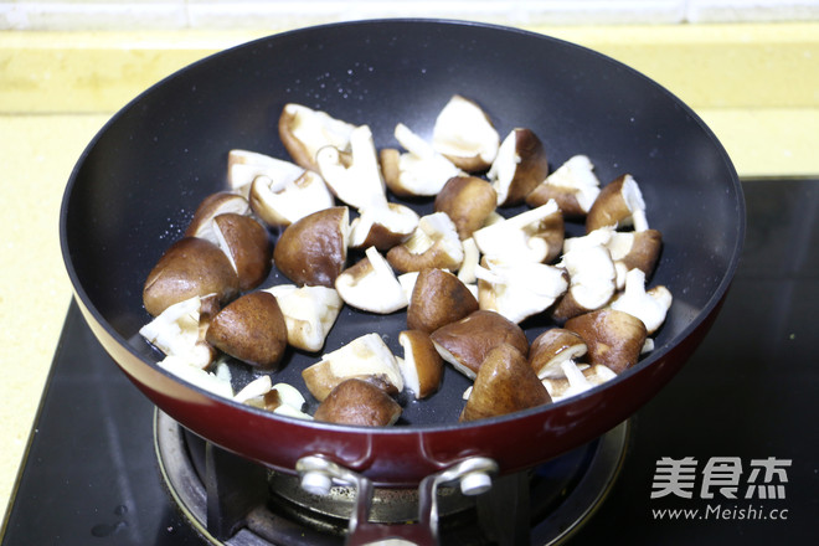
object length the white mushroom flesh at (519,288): 3.8 cm
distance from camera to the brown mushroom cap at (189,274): 57.3 cm
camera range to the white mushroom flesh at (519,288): 57.1 cm
